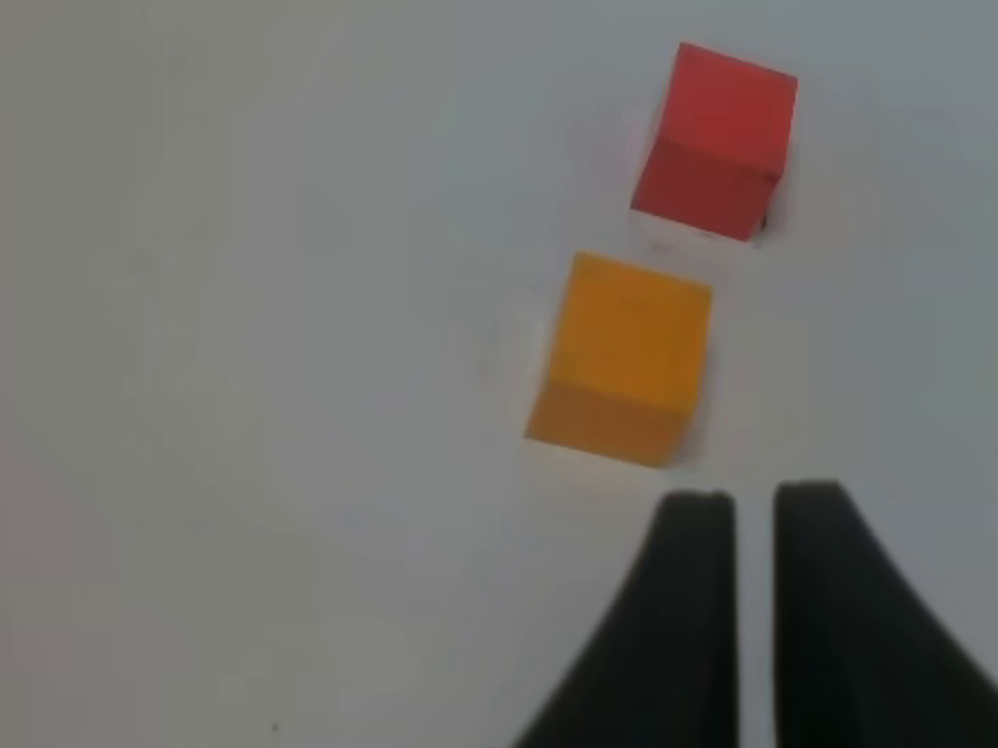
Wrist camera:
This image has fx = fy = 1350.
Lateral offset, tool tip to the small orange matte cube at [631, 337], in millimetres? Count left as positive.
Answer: 13
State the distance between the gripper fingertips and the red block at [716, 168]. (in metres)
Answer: 0.288
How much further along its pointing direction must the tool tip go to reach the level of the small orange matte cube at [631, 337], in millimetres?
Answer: 217
